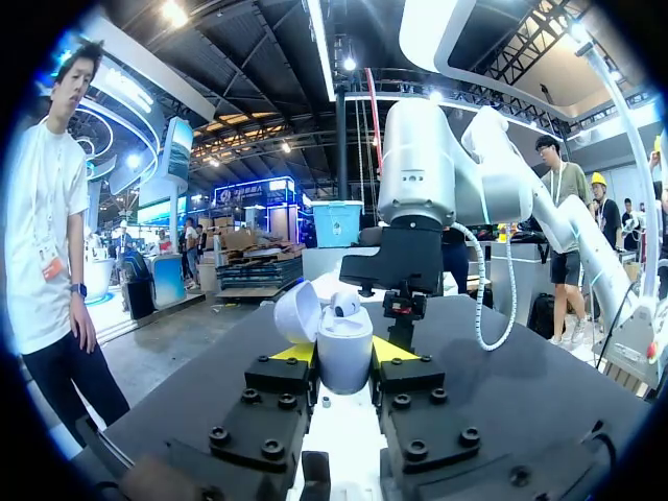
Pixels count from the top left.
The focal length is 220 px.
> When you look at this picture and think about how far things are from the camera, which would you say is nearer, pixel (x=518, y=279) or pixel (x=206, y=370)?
Pixel (x=206, y=370).
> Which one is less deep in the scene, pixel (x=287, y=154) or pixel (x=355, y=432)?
Pixel (x=355, y=432).
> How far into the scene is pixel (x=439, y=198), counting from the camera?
0.7 ft.
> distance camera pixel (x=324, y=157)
18.4 ft.
